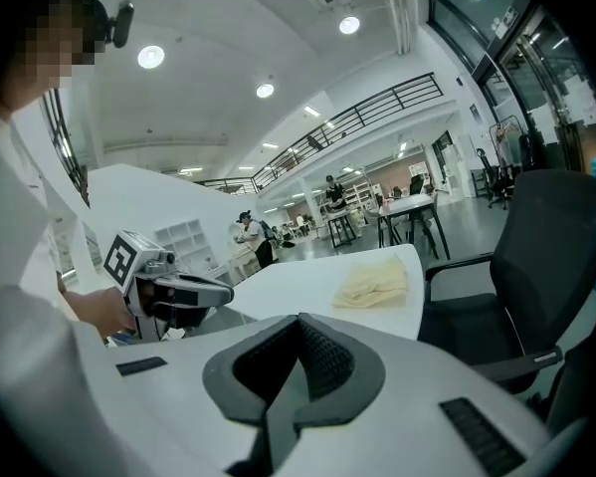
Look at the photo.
point column 434, row 209 observed depth (m): 1.30
depth margin point column 232, row 245 over point column 434, row 206 (m): 2.37
point column 206, row 258 depth value (m): 3.00
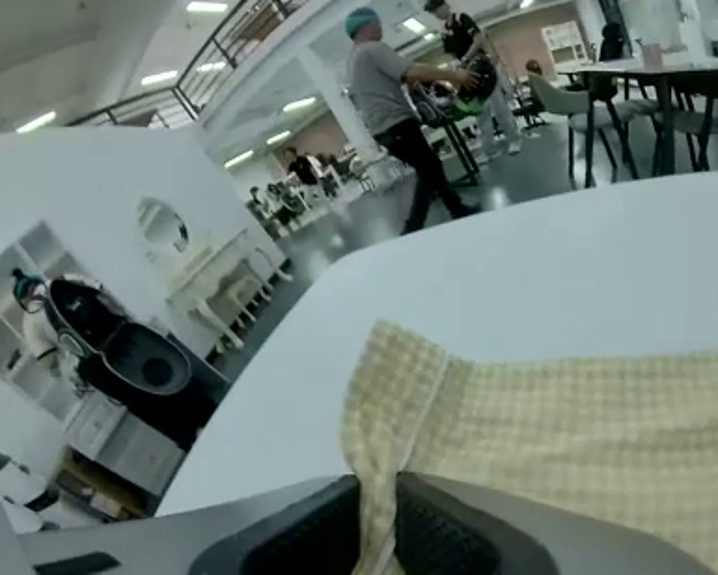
point column 265, row 435 observed depth (m): 0.19
depth margin point column 222, row 92 over point column 131, row 249 (m): 2.01
point column 377, row 126 depth value (m): 1.65
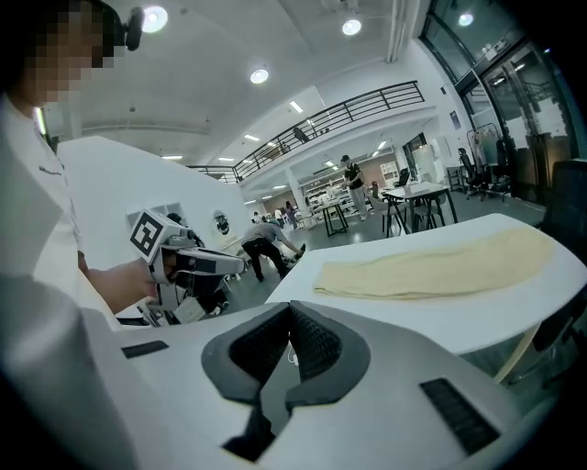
point column 306, row 256 observed depth (m): 0.85
point column 377, row 231 depth value (m): 2.54
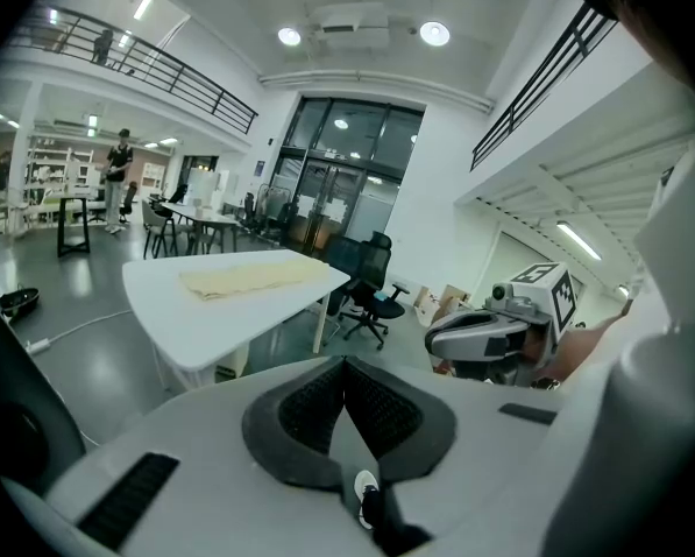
point column 206, row 159 observed depth (m): 4.70
point column 252, row 212 depth value (m): 3.86
